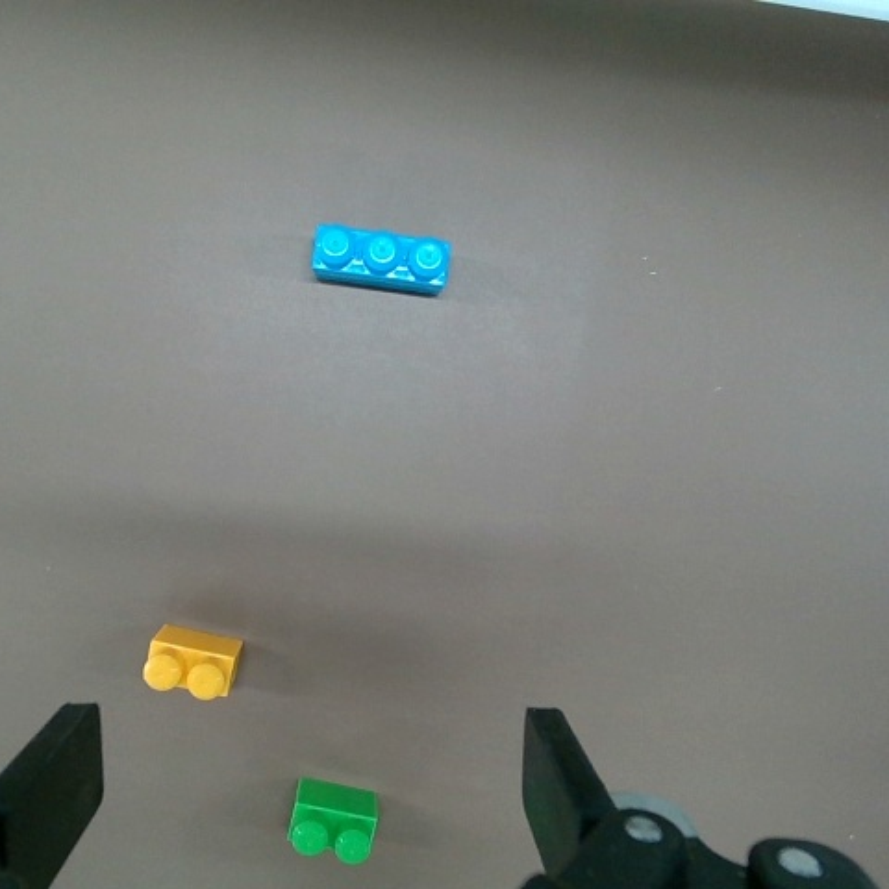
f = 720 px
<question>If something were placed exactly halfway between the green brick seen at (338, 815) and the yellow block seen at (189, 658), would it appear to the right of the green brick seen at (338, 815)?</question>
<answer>no</answer>
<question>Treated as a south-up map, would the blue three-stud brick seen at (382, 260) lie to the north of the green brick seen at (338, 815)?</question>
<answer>no</answer>
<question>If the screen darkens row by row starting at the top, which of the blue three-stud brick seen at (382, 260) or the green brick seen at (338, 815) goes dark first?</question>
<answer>the blue three-stud brick</answer>
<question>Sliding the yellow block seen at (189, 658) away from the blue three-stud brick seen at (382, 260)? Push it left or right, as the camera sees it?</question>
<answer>left</answer>
